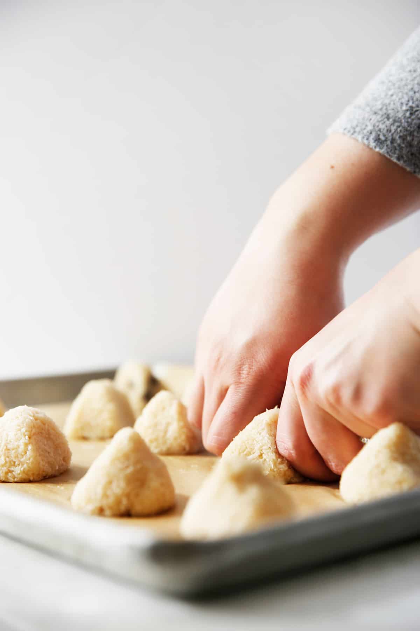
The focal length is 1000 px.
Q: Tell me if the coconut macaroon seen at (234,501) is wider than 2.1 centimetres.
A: yes
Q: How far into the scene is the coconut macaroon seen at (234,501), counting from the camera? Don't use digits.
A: forty-three centimetres
